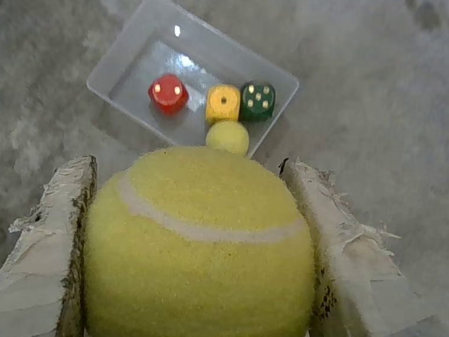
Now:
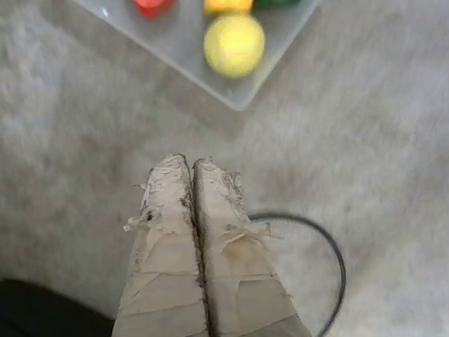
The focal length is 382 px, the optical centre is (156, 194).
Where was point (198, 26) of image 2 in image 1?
[202, 132]
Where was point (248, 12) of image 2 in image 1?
[236, 120]
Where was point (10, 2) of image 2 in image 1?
[71, 113]
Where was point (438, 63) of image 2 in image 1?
[380, 160]
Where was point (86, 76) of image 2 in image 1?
[119, 164]
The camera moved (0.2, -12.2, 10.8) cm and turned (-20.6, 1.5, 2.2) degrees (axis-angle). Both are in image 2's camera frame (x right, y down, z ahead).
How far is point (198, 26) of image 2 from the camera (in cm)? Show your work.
In image 1: (202, 132)
Lens distortion: small
Without the rotation = (202, 132) rotated by (20.6, -1.5, -2.2) degrees = (192, -26)
Shift in y = -26 - 26 = -52 px
Pixels from centre = -26 - 194 = -220 px
Depth = (focal length × move down - pixels from centre × move ahead) / shift = (382 × (-12.2) - (-220) × 10.8) / (-52) = (-4660.4 - (-2376)) / (-52) = -2284.4 / (-52) = 43.9 cm
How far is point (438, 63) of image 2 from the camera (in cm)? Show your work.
In image 1: (380, 160)
Lens distortion: too large to triangulate
Depth by eye ≈ 44.1 cm
